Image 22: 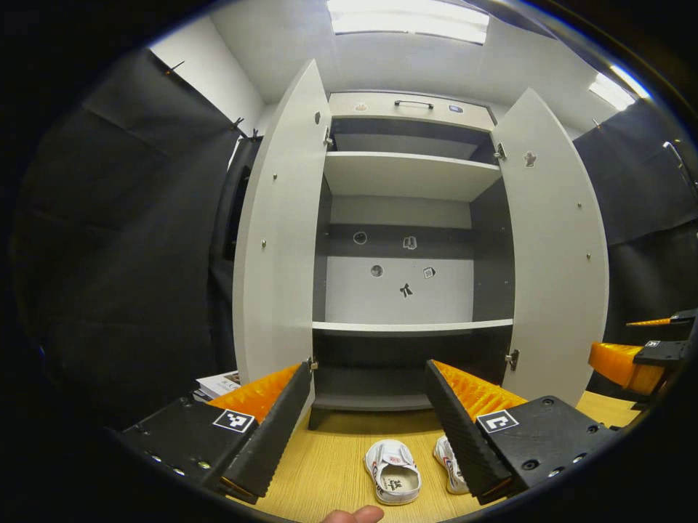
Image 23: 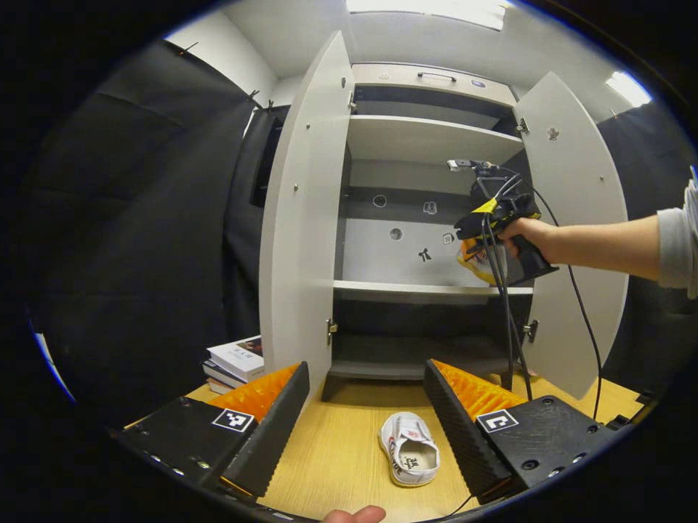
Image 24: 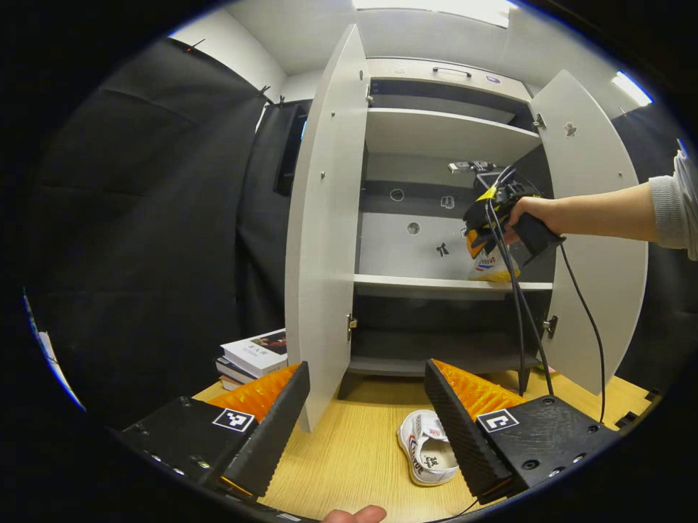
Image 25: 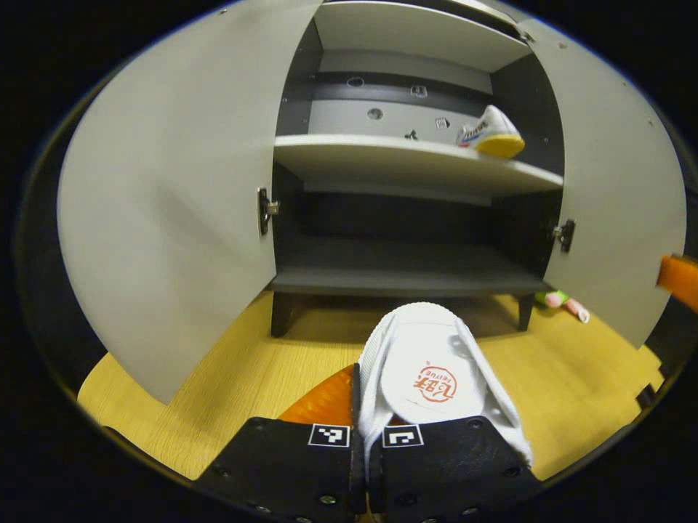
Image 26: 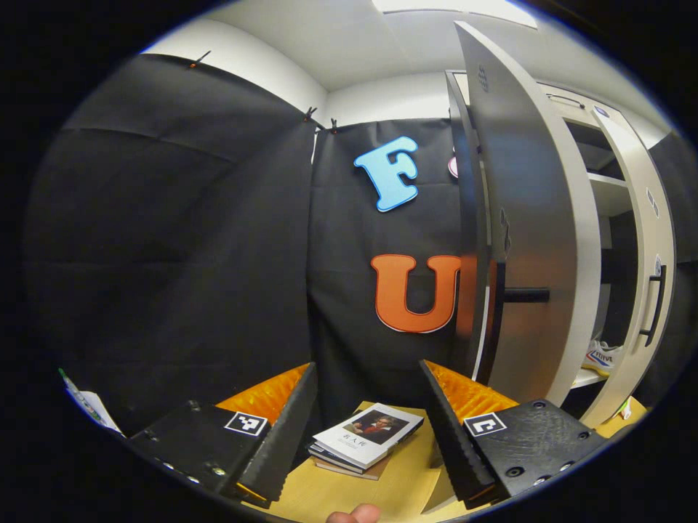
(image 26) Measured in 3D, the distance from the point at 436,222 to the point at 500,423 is 79.2 centimeters.
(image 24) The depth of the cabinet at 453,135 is 50.3 centimeters.
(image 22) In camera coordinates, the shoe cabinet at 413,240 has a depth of 73.1 centimeters.
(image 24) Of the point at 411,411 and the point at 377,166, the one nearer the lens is the point at 411,411.
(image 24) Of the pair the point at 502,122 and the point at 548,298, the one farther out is the point at 502,122.
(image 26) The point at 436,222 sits 76.8 centimeters from the camera.
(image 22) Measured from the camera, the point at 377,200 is 75.0 centimeters away.
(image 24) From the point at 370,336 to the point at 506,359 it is 37.2 centimeters.
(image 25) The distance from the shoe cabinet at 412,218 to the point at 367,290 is 32.0 centimeters.
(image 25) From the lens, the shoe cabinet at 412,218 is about 54.3 centimeters away.
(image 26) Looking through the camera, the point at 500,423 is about 5.3 centimeters away.
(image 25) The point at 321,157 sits 30.9 centimeters from the camera.
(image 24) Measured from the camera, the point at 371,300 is 70.8 centimeters away.
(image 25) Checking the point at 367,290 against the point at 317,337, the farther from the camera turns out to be the point at 317,337.
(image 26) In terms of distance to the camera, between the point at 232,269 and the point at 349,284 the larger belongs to the point at 349,284.
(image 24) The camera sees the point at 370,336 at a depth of 61.4 centimeters.
